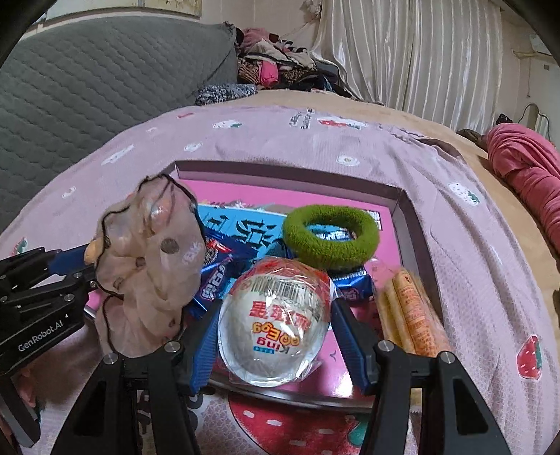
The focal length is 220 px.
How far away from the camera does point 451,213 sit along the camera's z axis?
0.244m

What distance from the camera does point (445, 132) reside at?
33.34 inches

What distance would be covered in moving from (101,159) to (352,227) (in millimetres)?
551

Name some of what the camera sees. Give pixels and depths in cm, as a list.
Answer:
- walnut (91, 249): 12.5 cm
- sheer scrunchie (152, 260): 9.5 cm
- biscuit pack (409, 311): 10.3 cm

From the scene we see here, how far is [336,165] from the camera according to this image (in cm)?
31.7

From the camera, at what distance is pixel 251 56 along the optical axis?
4.267ft

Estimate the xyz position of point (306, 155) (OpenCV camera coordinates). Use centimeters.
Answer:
(4.1, -11.4, 33.6)

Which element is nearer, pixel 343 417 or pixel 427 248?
pixel 343 417

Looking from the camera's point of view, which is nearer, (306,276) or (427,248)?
(306,276)

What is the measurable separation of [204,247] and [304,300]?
0.061 meters

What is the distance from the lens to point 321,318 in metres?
0.094

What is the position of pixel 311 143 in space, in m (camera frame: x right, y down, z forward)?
(0.057, -0.152, 0.378)

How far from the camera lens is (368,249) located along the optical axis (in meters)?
0.143

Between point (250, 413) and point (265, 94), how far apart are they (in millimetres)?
1349

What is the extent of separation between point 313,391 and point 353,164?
1.000 ft

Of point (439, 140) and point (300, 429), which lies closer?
point (300, 429)

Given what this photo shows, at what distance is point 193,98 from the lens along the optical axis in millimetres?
921

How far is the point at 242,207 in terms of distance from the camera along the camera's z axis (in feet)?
0.793
